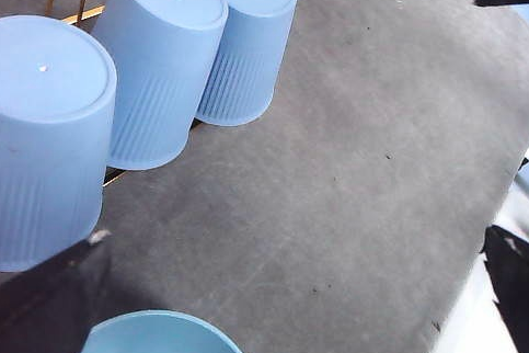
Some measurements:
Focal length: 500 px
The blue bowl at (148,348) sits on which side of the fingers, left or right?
left

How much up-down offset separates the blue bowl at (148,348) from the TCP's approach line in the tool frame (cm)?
down 13.7

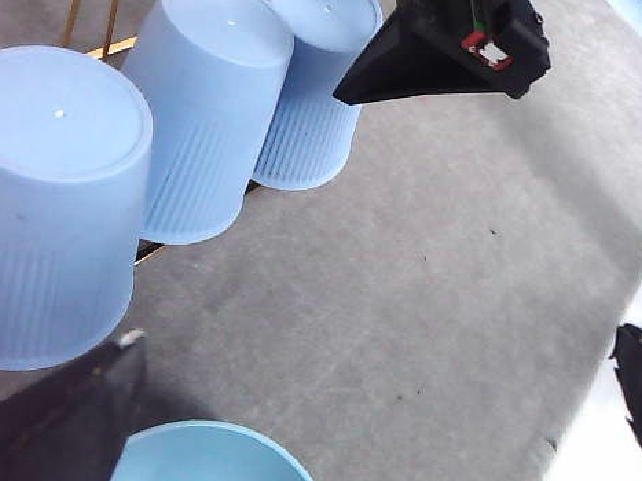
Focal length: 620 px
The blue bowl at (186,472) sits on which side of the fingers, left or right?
left

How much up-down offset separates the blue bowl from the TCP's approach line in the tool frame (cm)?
down 13.5

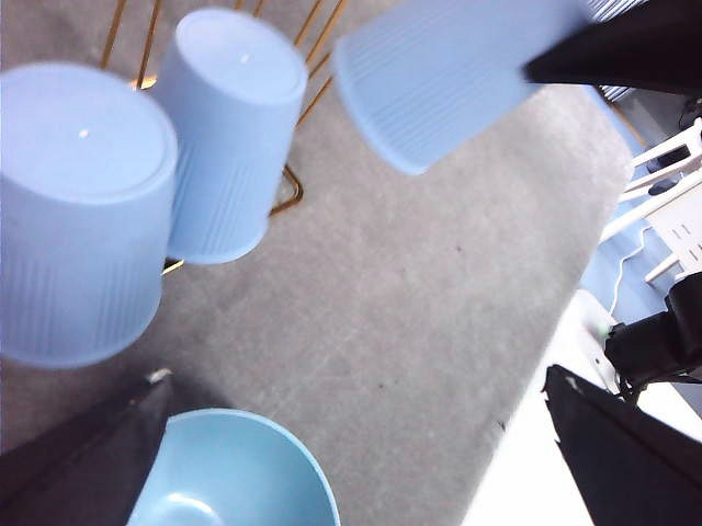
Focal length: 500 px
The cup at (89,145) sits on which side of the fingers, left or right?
left

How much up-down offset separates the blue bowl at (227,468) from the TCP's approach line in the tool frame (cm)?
down 11.6

